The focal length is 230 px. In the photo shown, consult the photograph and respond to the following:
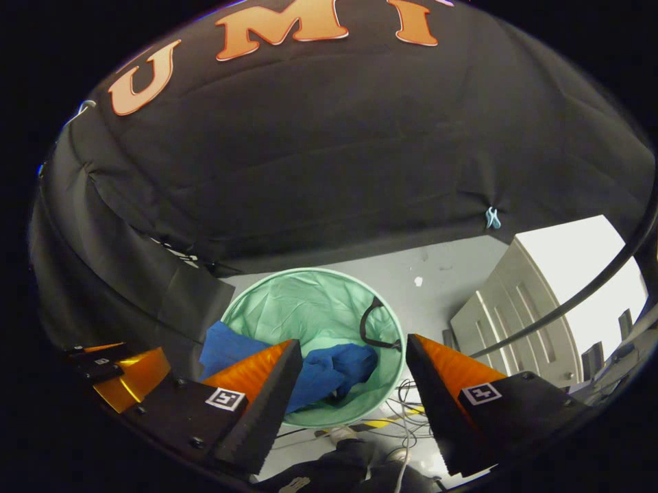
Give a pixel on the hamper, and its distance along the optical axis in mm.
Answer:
(312, 311), 678 mm

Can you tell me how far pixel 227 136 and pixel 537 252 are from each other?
907mm

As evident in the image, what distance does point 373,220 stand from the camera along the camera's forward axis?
1.00 m

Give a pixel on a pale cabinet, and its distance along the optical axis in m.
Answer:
(524,308), 0.318 m

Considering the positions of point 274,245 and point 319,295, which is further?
point 274,245

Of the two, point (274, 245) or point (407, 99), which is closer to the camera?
point (407, 99)

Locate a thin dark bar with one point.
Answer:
(595, 283)

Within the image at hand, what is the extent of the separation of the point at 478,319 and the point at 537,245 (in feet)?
1.09

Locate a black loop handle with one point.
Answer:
[378,325]

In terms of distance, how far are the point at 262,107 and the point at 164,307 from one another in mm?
1086

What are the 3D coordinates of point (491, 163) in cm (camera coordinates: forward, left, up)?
(76.4, -75.8, 46.2)

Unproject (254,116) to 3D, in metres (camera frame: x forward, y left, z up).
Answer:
(0.533, 0.237, 0.451)

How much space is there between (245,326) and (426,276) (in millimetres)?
886

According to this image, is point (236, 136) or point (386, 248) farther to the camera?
point (386, 248)

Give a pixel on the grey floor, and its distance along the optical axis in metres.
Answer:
(442, 270), 1.032 metres

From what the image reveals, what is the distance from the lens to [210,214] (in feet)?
2.70

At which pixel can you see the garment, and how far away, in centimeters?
(332,370), 44.7 centimeters

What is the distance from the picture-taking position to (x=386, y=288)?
1.02 metres

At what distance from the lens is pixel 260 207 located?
840 millimetres

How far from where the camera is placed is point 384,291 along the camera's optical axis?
1.02m

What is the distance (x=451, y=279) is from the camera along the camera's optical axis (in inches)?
38.72

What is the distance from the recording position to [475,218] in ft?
3.56

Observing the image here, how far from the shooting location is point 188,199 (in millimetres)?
734
